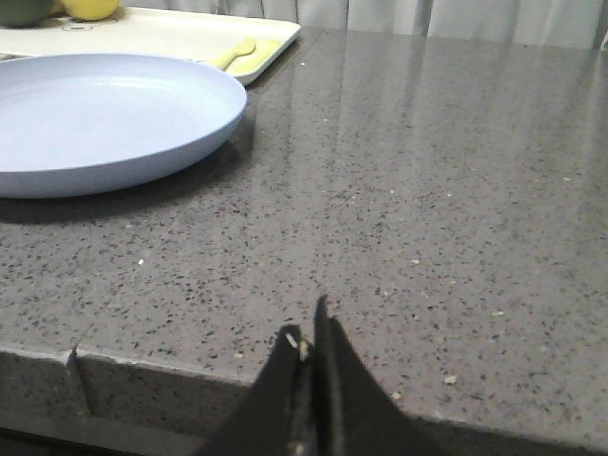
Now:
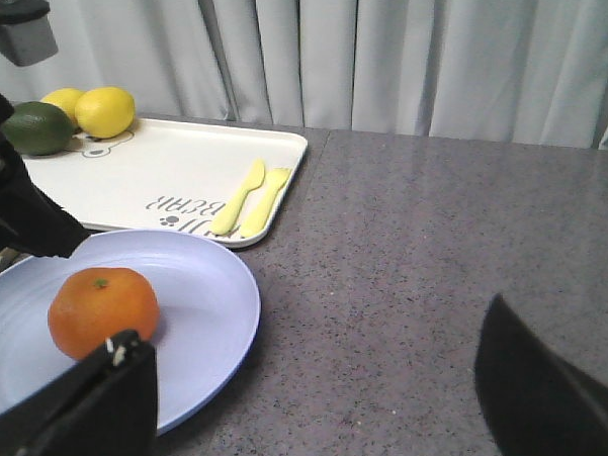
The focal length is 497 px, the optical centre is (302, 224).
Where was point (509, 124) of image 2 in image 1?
[509, 25]
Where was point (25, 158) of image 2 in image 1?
[0, 27]
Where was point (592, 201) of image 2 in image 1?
[595, 80]
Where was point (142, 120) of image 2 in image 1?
[127, 9]
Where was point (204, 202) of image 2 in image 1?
hidden
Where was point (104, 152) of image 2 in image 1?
[85, 28]
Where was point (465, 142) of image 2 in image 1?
[464, 43]
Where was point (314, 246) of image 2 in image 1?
[306, 93]
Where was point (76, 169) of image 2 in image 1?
[53, 35]
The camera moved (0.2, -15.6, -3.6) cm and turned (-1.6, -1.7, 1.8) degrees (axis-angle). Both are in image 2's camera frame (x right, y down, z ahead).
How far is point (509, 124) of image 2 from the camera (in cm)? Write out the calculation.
Match in image 1: (509, 25)
Lens distortion: small
Corrected for the turn = (509, 25) rotated by (1.6, 1.7, -1.8) degrees = (522, -1)
Shift in y = -1 - 124 = -125 px
Pixels from centre = -1 - 224 = -225 px
Depth = (focal length * move down - pixels from centre * move ahead) / shift = (497 * (-15.6) - (-225) * (-3.6)) / (-125) = (-7753.2 - 810) / (-125) = -8563.2 / (-125) = 68.5 cm
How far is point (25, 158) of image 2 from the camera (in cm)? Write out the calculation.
Match in image 1: (0, 27)
Lens distortion: small
Corrected for the turn = (0, 27) rotated by (1.6, 1.7, -1.8) degrees = (10, 24)
Shift in y = 24 - 158 = -134 px
Pixels from centre = 24 - 224 = -200 px
Depth = (focal length * move down - pixels from centre * move ahead) / shift = (497 * (-15.6) - (-200) * (-3.6)) / (-134) = (-7753.2 - 720) / (-134) = -8473.2 / (-134) = 63.2 cm
